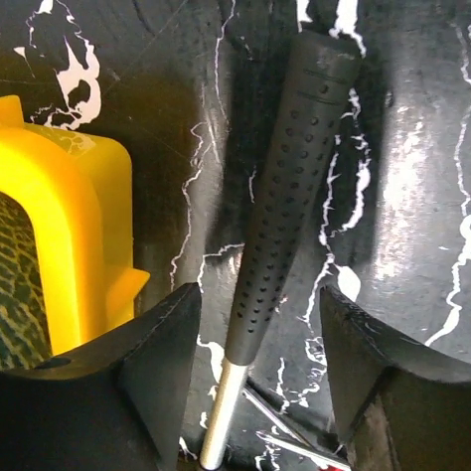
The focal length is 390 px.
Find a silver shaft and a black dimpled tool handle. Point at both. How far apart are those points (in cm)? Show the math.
Silver shaft: at (235, 375), depth ~ 17.0 cm
Black dimpled tool handle: at (320, 77), depth ~ 10.8 cm
Difference in the image plane ~ 10.8 cm
Depth difference = 17.0 - 10.8 = 6.2 cm
Straight-line distance = sqrt(difference in the image plane**2 + depth difference**2) = sqrt(10.8**2 + 6.2**2) = 12.5 cm
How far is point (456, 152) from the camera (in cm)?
12.6
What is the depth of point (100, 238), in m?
0.10
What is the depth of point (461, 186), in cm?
13.2
